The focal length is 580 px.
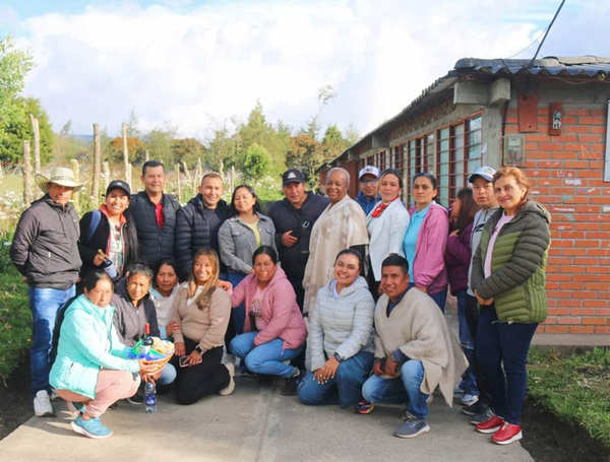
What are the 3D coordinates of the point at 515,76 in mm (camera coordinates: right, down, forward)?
(2081, -1524, 5766)

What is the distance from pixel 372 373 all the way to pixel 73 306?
2309 millimetres

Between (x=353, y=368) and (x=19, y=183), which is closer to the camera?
(x=353, y=368)

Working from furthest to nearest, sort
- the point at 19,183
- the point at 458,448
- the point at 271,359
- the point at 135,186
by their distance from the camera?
1. the point at 135,186
2. the point at 19,183
3. the point at 271,359
4. the point at 458,448

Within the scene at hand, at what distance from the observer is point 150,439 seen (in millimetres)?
4117

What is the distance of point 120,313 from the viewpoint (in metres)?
4.57

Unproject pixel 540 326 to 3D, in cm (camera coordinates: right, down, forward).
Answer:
(247, 100, 614)

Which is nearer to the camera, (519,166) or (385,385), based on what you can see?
(385,385)

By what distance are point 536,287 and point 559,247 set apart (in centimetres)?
242

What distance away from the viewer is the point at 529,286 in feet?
12.8

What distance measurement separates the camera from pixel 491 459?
12.6 ft

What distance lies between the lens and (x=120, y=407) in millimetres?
4750

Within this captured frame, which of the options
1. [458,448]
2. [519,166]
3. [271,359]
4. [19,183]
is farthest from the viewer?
[19,183]

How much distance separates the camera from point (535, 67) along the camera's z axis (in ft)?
18.4

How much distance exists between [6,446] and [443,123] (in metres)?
6.92

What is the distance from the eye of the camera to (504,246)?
3951mm

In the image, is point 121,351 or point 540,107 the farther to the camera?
point 540,107

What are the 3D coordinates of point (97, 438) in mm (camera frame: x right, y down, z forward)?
(-1463, 1459, 4113)

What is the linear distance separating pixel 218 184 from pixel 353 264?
1.62 metres

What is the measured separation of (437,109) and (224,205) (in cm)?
454

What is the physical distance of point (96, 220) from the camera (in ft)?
16.3

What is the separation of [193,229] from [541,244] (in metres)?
3.05

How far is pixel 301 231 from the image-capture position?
18.6 feet
